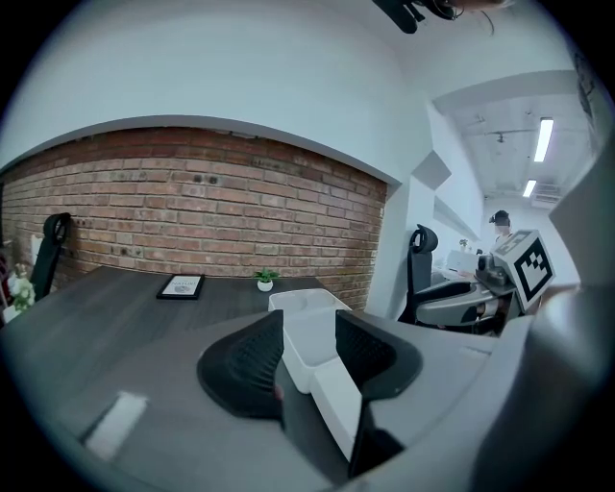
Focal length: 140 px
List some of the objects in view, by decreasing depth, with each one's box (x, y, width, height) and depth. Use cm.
1. black office chair: [398, 224, 74, 102], 68.1 cm
2. small potted plant: [254, 268, 25, 24], 55.9 cm
3. white plastic container: [269, 289, 81, 105], 33.4 cm

